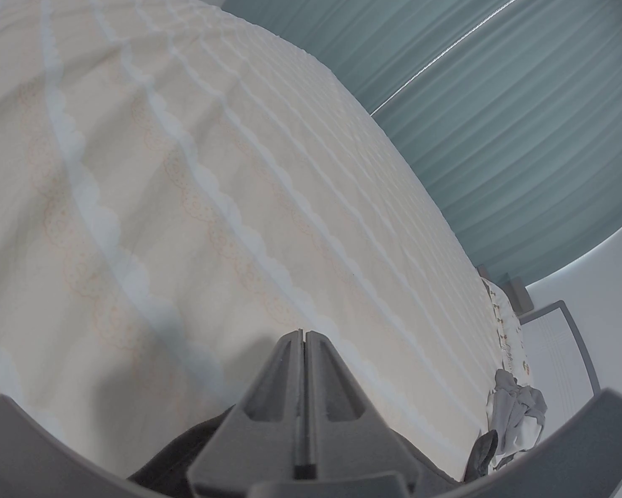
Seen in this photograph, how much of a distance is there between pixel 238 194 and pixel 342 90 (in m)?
0.931

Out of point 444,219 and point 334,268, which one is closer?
point 334,268

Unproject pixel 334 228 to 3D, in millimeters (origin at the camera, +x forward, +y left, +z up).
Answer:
(232, -26, 22)

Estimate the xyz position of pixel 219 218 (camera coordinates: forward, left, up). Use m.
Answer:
(0.136, 0.061, 0.019)

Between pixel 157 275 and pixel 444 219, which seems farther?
pixel 444 219

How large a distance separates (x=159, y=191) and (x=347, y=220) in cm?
20.1

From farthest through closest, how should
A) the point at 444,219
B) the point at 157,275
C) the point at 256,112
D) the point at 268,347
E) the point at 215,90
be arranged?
the point at 444,219
the point at 256,112
the point at 215,90
the point at 268,347
the point at 157,275

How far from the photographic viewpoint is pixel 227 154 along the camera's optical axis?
16.4 centimetres

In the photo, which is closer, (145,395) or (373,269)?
(145,395)

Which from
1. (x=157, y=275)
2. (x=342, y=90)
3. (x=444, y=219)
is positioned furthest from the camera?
(x=444, y=219)

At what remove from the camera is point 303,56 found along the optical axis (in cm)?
64.5

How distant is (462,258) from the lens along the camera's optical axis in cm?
86.5

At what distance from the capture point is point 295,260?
171 mm

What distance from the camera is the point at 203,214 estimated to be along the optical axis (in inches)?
5.08

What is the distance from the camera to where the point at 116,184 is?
0.300 feet

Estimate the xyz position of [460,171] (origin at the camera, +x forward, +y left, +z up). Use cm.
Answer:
(118.0, -96.5, 47.0)

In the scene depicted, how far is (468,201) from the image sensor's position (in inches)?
49.18

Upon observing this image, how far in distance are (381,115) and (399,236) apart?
122.3 centimetres

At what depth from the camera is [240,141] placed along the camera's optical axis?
0.600ft

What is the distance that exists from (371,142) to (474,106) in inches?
40.18

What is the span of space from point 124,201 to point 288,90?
370 millimetres

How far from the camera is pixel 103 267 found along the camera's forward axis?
0.253 ft

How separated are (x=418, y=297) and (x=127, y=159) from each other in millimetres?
369
